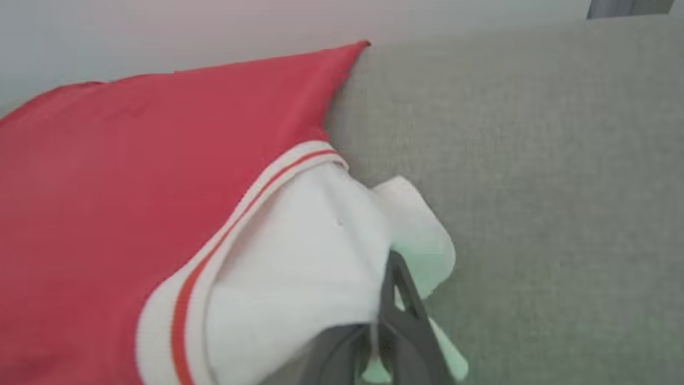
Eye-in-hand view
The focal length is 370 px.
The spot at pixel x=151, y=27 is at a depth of 0.40 m.
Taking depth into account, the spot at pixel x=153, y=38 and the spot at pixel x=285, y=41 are 0.15 m apart.
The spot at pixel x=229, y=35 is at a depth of 0.41 m.
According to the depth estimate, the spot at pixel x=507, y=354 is 0.15 m from the camera.
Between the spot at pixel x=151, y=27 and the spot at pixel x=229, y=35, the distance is 0.08 m.
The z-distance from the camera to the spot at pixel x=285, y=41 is 0.40 m.
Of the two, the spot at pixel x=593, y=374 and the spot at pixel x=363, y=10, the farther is the spot at pixel x=363, y=10.
